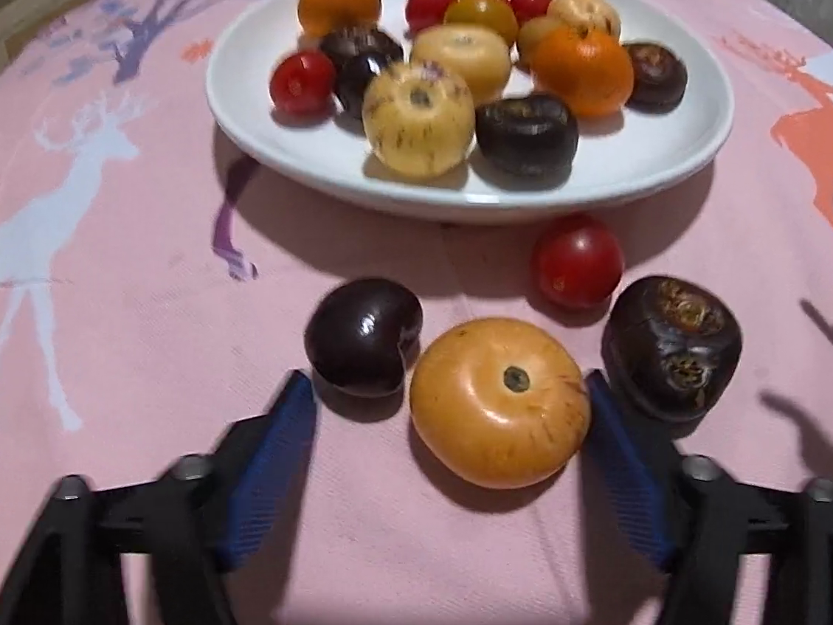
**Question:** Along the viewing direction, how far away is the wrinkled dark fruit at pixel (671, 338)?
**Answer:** About 112 mm

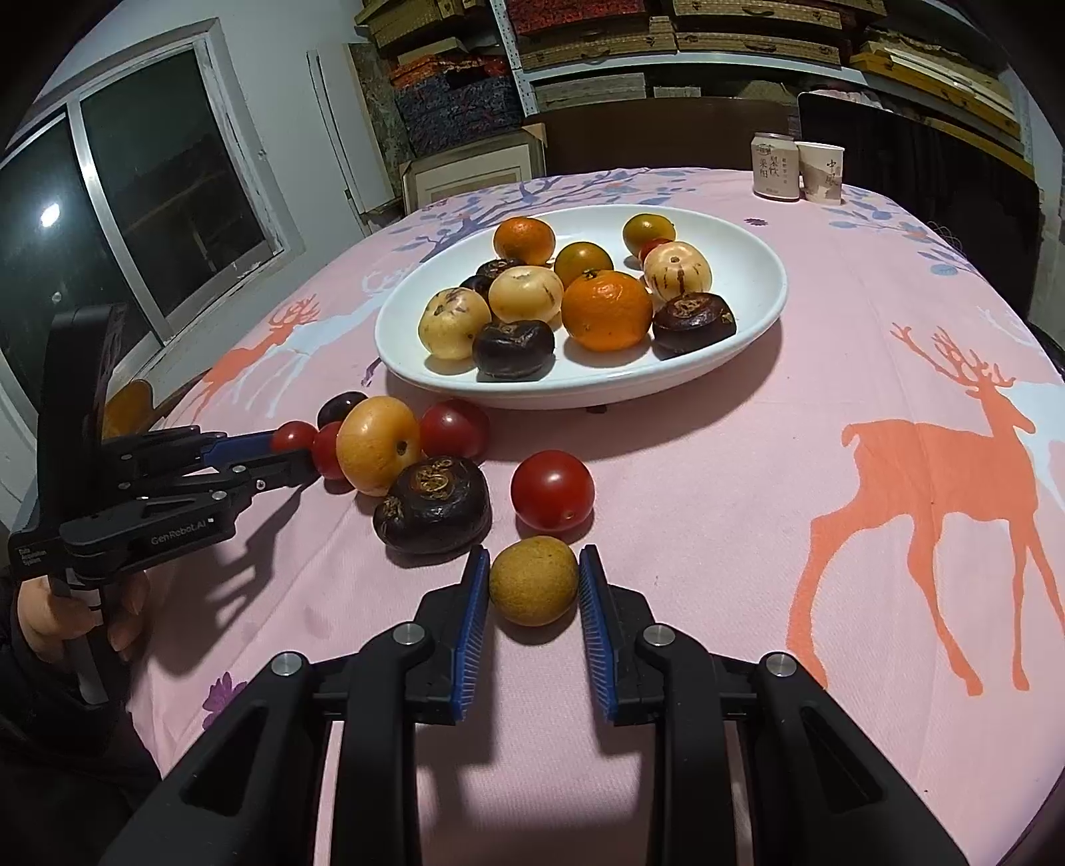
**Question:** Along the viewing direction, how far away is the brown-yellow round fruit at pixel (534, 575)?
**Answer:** About 115 mm

